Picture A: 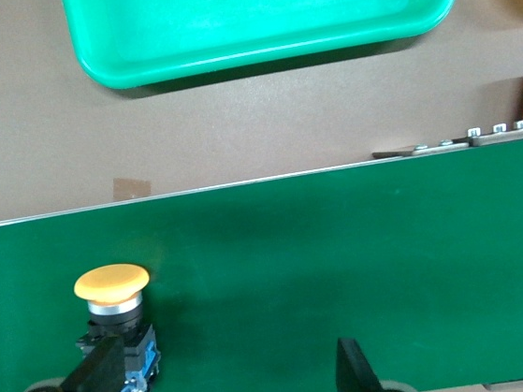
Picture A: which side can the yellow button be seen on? left
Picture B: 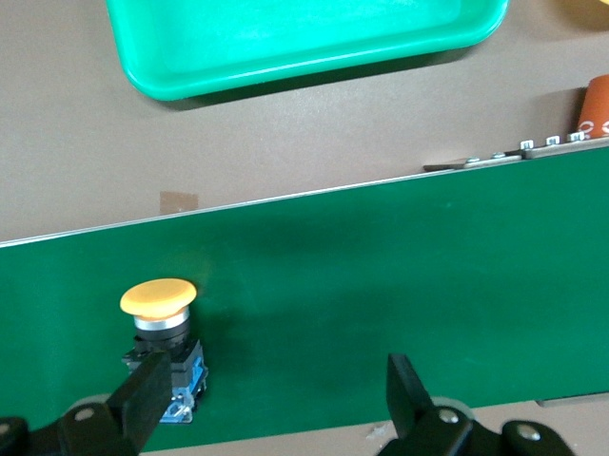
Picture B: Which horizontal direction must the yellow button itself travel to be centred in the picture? right
